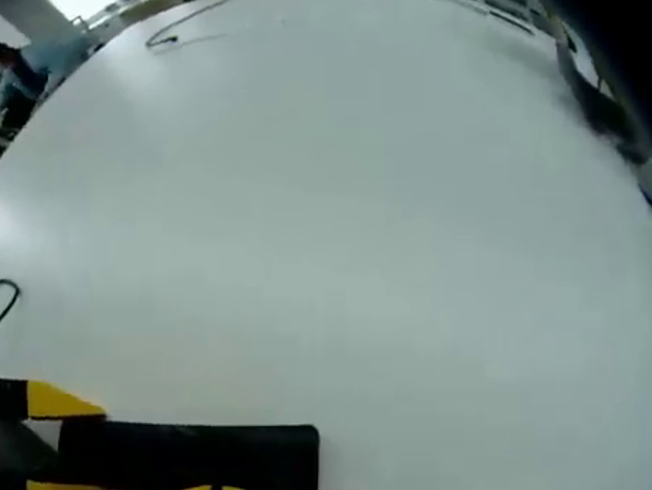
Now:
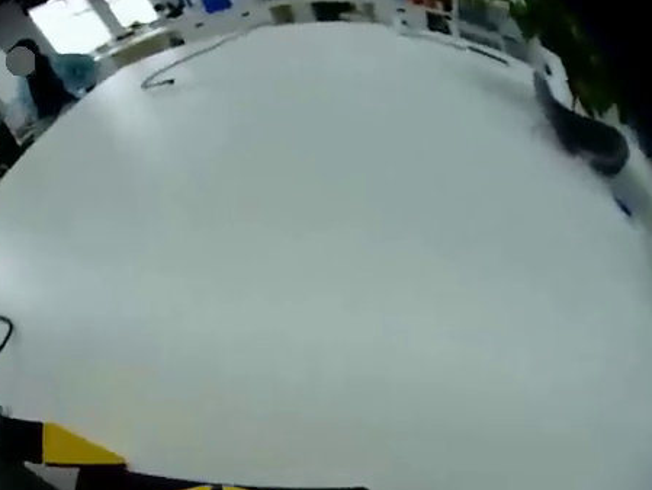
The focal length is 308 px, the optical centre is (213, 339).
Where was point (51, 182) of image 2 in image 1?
[57, 145]
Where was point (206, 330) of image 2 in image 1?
[195, 290]
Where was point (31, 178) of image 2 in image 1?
[38, 141]
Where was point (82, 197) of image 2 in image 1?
[84, 158]
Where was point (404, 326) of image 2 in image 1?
[399, 292]
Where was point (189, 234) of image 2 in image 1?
[184, 192]
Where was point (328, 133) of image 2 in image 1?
[333, 87]
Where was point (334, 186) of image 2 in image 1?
[335, 142]
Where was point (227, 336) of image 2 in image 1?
[214, 296]
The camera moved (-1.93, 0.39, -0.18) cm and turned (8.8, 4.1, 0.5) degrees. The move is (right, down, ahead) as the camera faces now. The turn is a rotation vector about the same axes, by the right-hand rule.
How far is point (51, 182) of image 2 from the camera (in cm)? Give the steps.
Match in image 1: (57, 145)
Lens distortion: too large to triangulate
Depth ≈ 38.9 cm
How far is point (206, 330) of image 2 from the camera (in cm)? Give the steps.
Match in image 1: (195, 290)
Lens distortion: small
Corrected for the turn = (195, 290) rotated by (-8.8, -4.1, -0.5) degrees = (173, 338)
Shift in x = 173 - 206 = -33 px
Pixels from centre = 173 - 213 = -40 px
Depth = (focal length · move right - pixels from centre · move ahead) / shift = (308 · (-1.93) - (-40) · (-0.18)) / (-33) = (-594.44 - 7.2) / (-33) = -601.64 / (-33) = 18.2 cm
